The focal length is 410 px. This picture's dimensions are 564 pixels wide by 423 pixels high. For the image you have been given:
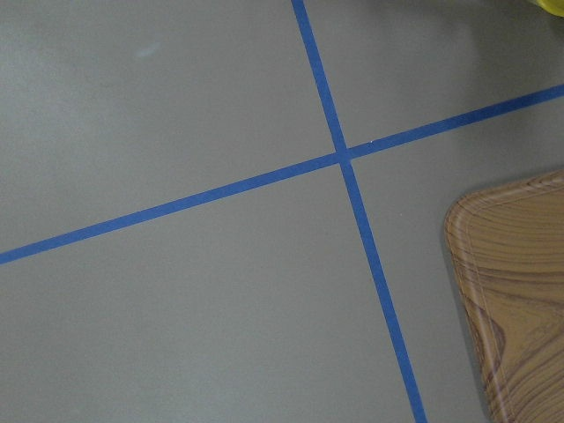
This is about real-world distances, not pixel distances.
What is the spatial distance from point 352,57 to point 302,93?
2.07 inches

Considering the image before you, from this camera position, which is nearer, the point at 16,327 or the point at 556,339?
the point at 556,339

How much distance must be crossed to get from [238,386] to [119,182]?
214mm

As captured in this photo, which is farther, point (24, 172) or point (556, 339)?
point (24, 172)

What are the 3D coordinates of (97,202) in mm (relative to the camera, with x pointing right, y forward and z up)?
(-169, 375, 10)

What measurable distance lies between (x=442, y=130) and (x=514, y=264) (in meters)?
0.126

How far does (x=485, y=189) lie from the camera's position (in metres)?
0.343

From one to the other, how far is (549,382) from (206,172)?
0.339 meters

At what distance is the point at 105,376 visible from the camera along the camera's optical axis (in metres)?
0.378

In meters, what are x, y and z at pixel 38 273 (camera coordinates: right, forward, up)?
(-0.227, 0.381, -0.056)

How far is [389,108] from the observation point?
0.355 m

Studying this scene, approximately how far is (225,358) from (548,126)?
0.346 meters

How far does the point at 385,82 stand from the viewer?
355 millimetres

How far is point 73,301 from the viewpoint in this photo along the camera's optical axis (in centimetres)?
37.9

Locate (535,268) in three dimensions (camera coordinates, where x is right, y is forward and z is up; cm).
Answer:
(20.7, 33.4, -4.5)

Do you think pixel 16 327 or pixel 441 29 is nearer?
pixel 441 29

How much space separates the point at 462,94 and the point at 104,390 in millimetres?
417

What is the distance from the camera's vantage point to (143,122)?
0.370 metres

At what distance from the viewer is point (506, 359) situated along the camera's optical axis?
1.107 ft

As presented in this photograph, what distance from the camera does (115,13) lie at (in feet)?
1.213

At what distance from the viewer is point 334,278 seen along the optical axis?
362 mm
